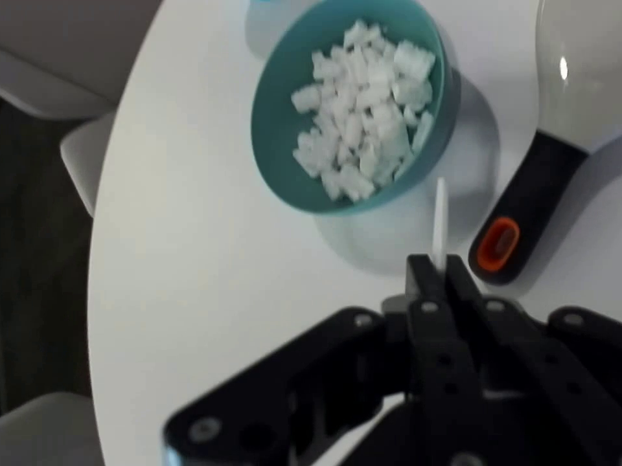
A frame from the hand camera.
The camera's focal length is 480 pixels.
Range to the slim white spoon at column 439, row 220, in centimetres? 17.0 cm
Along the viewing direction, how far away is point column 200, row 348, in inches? 19.6 in
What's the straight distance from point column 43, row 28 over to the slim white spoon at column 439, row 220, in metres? 1.167 m
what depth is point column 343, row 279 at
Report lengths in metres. 0.401 m
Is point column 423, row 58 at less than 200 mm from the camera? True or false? false
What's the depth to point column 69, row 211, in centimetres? 215.1 cm
